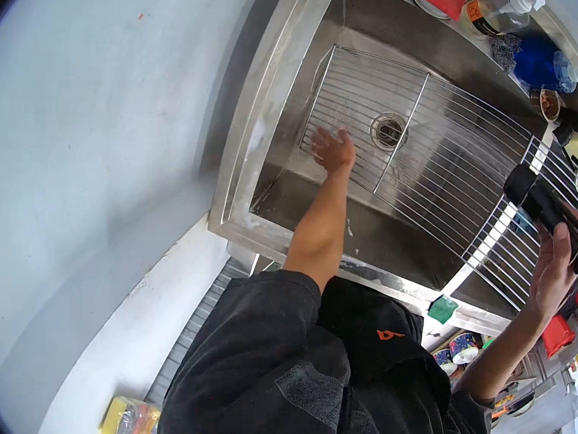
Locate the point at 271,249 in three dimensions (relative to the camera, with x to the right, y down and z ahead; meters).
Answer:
(-0.038, 0.069, 0.496)

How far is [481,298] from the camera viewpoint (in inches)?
21.89

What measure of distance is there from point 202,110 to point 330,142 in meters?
0.33

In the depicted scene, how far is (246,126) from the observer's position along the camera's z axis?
0.38m

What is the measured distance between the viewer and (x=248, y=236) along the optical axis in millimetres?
498

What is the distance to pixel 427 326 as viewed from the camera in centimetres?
169.6

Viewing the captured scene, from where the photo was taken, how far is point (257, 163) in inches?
16.73

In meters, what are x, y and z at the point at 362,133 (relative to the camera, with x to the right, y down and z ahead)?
(0.205, -0.237, 0.612)

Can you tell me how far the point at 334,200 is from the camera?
42.0 centimetres

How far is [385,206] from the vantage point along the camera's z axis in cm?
69.4

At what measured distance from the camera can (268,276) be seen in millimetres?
283

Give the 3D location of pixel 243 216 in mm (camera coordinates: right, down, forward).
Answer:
(-95, -2, 485)

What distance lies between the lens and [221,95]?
1.571ft

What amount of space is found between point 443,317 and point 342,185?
462 millimetres

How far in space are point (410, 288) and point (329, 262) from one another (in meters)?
0.30
